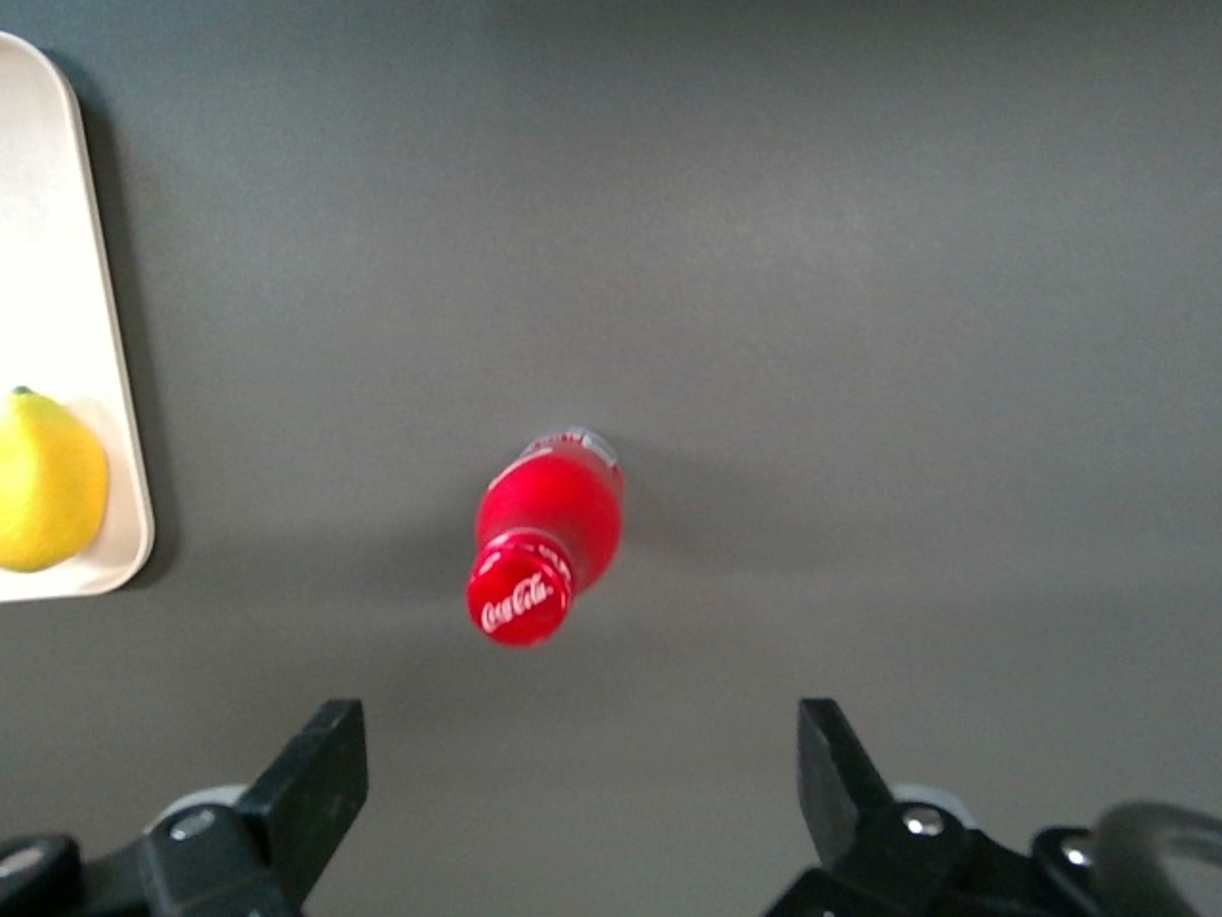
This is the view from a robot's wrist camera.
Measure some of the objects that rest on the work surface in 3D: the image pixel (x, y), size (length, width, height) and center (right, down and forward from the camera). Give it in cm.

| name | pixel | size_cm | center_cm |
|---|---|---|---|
| red Coca-Cola bottle | [548, 526] | [4.2, 4.1, 17.2] | [-1.7, 1.4, 27.1] |

